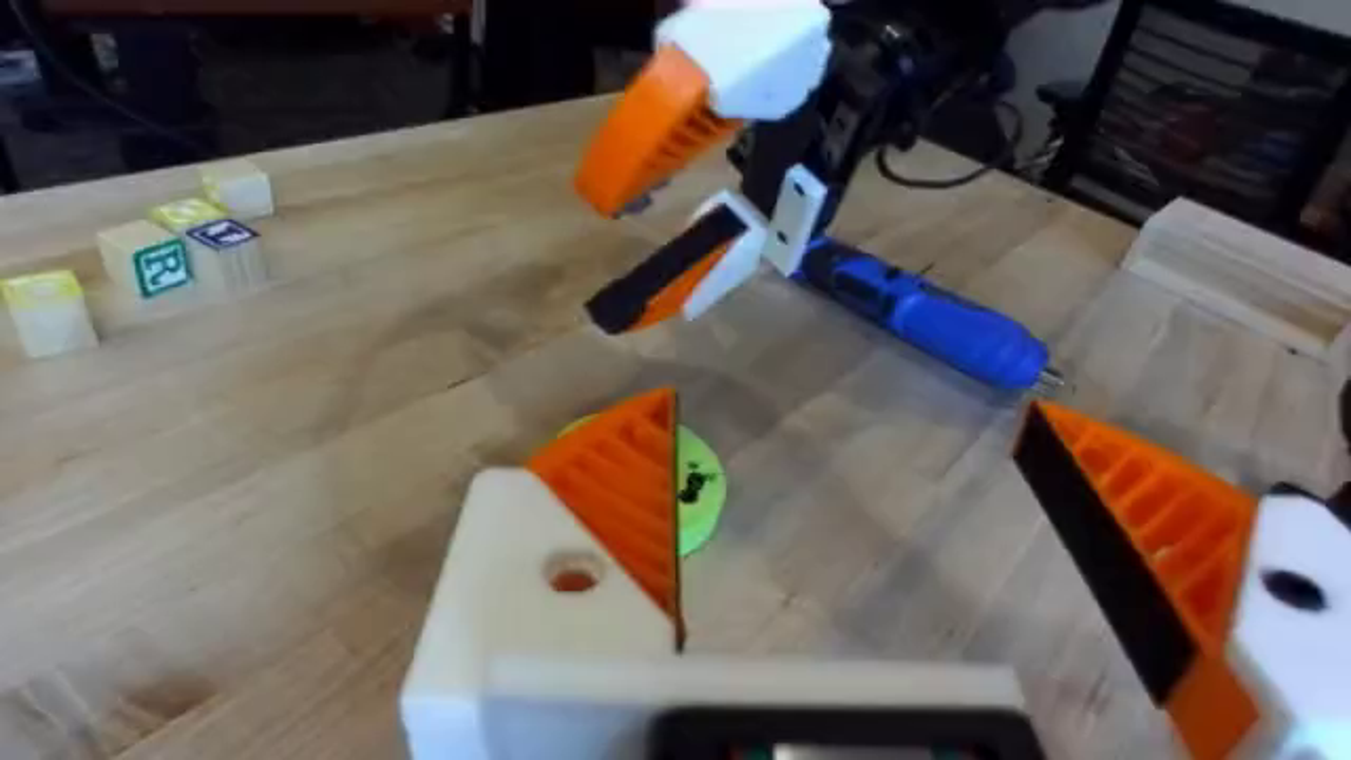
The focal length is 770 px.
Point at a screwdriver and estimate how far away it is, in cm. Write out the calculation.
Position in the image: (959, 330)
Endpoints: (919, 348), (947, 291)
Size in pixels = sqrt((947 - 919)^2 + (348 - 291)^2) = 64 px
Real size: about 4.3 cm
Depth = focal length * real size / size in pixels = 770 * 4.3 / 64 = 51.7 cm
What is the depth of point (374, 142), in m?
0.646
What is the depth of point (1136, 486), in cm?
14.1
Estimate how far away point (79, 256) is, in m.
0.452
